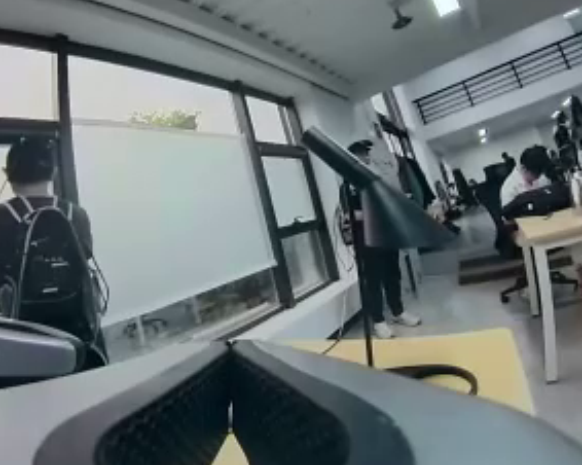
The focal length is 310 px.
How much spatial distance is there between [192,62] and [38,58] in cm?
122.0

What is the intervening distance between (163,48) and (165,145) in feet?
2.452

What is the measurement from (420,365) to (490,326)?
6.959 ft

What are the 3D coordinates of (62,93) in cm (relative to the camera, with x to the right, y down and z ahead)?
(-131.4, -79.3, 138.2)

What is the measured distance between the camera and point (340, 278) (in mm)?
3440

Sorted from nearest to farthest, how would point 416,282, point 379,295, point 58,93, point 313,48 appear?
point 58,93 → point 379,295 → point 313,48 → point 416,282

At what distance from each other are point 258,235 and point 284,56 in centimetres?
181.0

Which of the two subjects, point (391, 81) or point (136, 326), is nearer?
point (136, 326)

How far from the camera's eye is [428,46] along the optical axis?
137.94 inches

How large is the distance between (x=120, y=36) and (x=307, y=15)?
1673mm

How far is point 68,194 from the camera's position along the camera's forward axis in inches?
54.04

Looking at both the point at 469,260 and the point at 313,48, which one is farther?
the point at 469,260

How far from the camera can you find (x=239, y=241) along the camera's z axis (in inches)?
99.49

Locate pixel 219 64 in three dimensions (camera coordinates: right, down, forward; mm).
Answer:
(-587, -1441, 2371)

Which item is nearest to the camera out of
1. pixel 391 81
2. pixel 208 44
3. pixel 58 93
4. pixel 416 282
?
pixel 58 93

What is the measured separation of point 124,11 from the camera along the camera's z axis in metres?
1.506

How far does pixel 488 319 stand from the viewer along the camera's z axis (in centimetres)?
234.3

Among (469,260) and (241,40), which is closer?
(241,40)

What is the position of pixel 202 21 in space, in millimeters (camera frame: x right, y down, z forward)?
(-628, -1598, 1957)

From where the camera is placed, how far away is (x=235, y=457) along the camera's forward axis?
477 mm

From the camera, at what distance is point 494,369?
54.3cm

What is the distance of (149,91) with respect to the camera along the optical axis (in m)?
2.014

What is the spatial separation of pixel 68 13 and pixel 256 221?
212.7 cm
